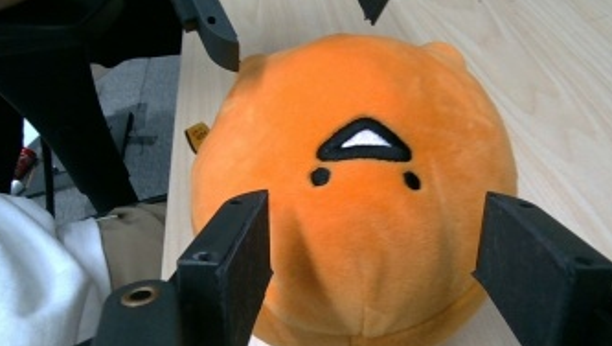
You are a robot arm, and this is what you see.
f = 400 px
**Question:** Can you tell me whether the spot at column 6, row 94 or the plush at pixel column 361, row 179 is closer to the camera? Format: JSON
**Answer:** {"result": "plush at pixel column 361, row 179"}

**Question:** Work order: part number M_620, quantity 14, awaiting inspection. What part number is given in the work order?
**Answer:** M_620

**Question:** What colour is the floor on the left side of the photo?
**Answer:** The floor there is grey.

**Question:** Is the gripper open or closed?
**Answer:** The gripper is open, with its jaws spread apart.

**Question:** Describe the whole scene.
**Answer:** A round orange plush toy with a simple face sits upside down in the view on a light wood-grain surface, between the dark jaws of a gripper. At the left, part of someone in light clothing can be seen, with a grey floor beyond.

